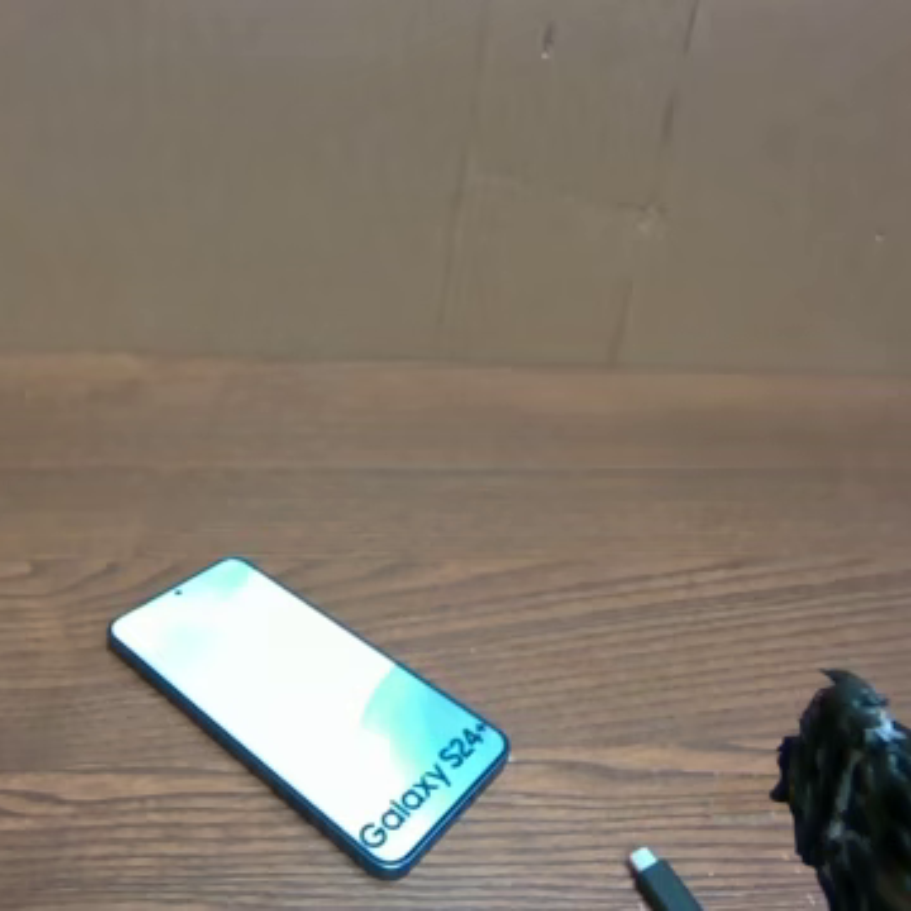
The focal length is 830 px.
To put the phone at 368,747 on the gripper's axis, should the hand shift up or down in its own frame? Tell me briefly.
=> Shift down.
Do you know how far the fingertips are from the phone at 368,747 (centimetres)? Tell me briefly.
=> 21.3cm.
